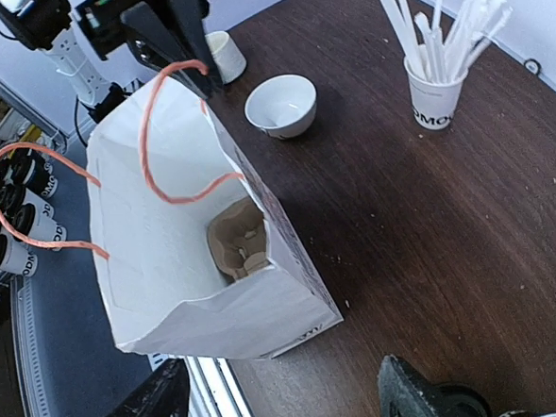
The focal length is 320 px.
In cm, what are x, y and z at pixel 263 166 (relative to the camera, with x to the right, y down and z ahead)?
(-2.3, -6.9, 52.1)

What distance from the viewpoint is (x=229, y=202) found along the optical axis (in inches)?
17.65

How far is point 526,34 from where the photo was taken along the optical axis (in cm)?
41.0

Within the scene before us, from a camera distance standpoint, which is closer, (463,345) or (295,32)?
(463,345)

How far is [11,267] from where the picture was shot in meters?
0.565

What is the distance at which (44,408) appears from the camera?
18.01 inches

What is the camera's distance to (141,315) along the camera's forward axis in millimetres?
225

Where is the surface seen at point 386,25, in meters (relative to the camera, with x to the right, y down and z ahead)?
(0.230, -0.388, 0.578)

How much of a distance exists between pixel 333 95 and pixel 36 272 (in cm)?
78.7

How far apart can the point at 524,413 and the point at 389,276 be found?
245 millimetres

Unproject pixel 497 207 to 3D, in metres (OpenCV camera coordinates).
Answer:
(0.301, -0.002, 0.368)

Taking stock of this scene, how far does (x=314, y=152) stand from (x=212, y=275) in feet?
0.808

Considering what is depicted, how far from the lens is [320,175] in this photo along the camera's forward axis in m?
0.479

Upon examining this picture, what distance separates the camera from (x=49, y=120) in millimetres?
753

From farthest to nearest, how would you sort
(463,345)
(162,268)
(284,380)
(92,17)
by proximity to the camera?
(284,380)
(463,345)
(162,268)
(92,17)

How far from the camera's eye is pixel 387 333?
14.05 inches

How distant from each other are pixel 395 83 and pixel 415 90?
0.412ft

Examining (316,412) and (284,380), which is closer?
(316,412)

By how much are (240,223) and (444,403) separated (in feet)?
1.357

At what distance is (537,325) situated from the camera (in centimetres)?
28.9

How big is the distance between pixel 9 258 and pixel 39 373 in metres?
0.270

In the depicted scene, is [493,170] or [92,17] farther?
[493,170]

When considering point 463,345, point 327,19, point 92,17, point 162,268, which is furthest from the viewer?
point 327,19
